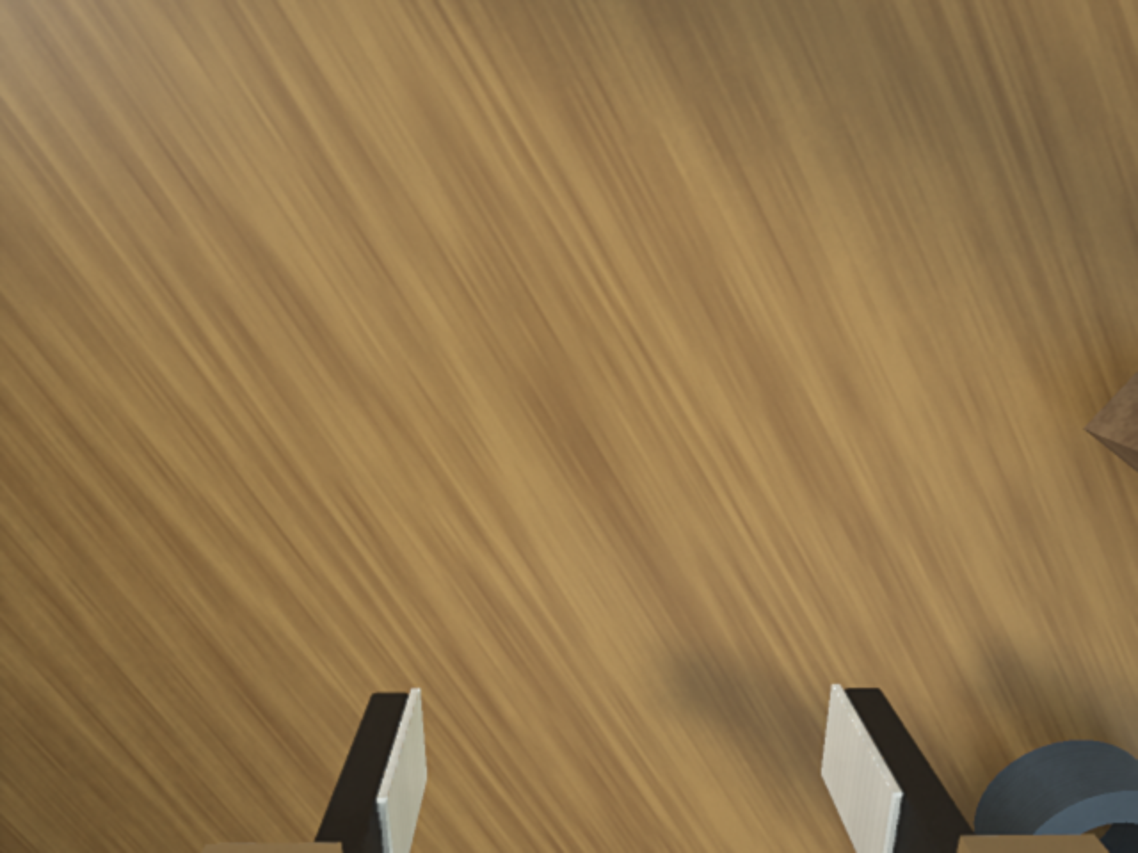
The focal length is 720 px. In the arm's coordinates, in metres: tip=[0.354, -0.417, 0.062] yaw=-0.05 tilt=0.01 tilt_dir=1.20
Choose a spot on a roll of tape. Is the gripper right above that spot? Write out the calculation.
Roll of tape: at (1065, 795)
Going straight down, the gripper lands at: (605, 576)
Gap right in the picture ≈ 0.122 m
Gap up in the picture ≈ -0.057 m
Picture right, in the arm's axes = (cos(yaw), sin(yaw)) = (cos(-0.05), sin(-0.05)) = (0.999, -0.050)
Picture up, in the arm's axes = (-sin(yaw), cos(yaw)) = (0.050, 0.999)
Move = gap right * picture right + gap up * picture up = 0.122 * (0.999, -0.050) + (-0.057) * (0.050, 0.999) = (0.119, -0.063) m
New position = tip + move = (0.354, -0.417) + (0.119, -0.063) = (0.473, -0.480) m
Length of the move = sqrt(0.119^2 + (-0.063)^2) = 0.135 m
Lined up (within 0.02 m)? 0.135 >= 0.02, so no
